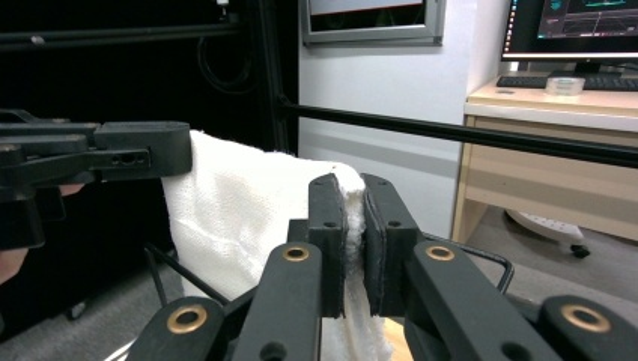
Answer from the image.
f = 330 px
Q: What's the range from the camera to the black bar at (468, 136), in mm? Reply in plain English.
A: The camera sees the black bar at (468, 136) at a depth of 895 mm.
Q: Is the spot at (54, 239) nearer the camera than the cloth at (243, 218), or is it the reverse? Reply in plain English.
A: Of the spot at (54, 239) and the cloth at (243, 218), the shallower in depth is the cloth at (243, 218).
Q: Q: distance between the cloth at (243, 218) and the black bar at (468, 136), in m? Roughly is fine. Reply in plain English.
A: The distance separating the cloth at (243, 218) and the black bar at (468, 136) is roughly 0.87 m.
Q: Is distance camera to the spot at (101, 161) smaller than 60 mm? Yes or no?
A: No.
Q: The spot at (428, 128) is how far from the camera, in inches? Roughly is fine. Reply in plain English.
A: The z-distance from the camera to the spot at (428, 128) is 38 in.
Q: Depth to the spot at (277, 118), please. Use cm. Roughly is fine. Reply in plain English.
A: The distance from the camera to the spot at (277, 118) is 137 cm.
